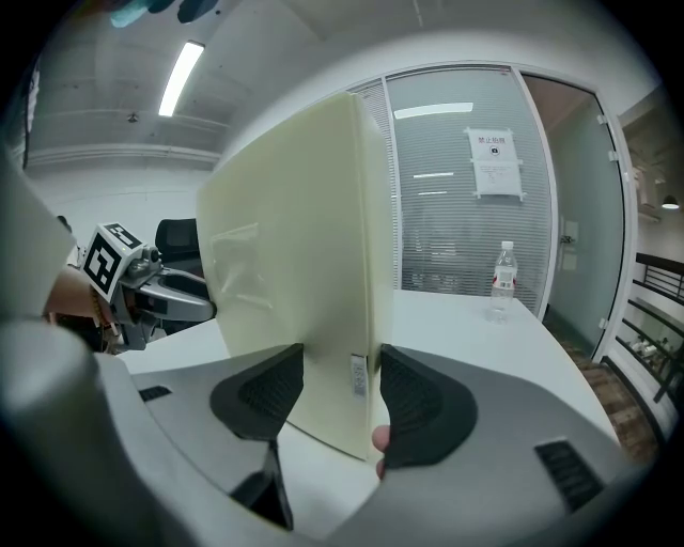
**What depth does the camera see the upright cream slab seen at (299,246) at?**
Maybe 8.1cm.

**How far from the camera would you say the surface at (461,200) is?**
The camera is 84.5cm from the surface at (461,200).

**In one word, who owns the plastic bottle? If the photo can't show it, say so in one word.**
Unknown

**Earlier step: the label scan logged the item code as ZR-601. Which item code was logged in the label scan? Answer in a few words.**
Item code ZR-601

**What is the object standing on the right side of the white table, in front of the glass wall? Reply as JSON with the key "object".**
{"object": "clear plastic bottle"}

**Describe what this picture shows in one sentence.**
A gripper with dark fingertips holds an upright pale cream object over a white table, with a second gripper to the left and a glass-walled room behind.

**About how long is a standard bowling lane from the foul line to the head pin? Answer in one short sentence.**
It is 60 feet long, or about 18.3 metres.

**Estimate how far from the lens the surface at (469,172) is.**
77.3cm or so.

